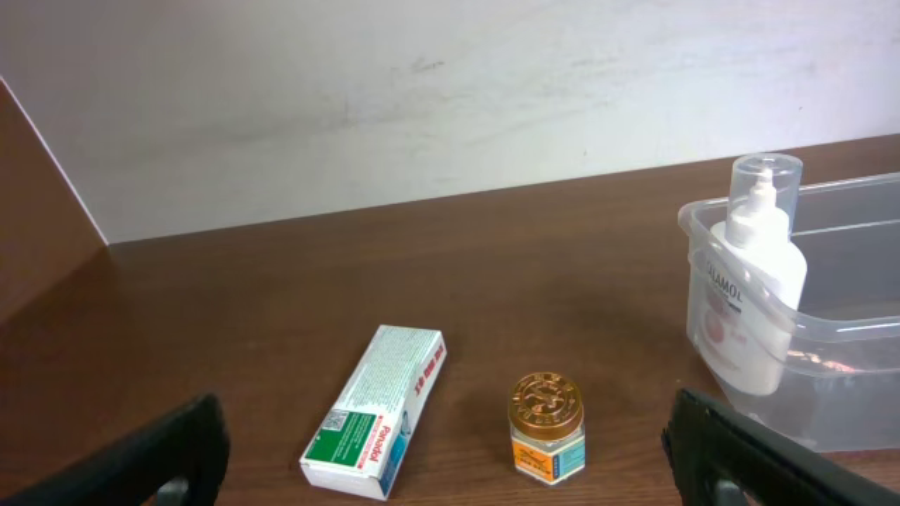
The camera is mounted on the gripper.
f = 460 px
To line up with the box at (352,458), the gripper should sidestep left.
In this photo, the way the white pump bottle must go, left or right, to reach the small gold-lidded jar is left.
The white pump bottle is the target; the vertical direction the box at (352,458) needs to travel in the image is up.
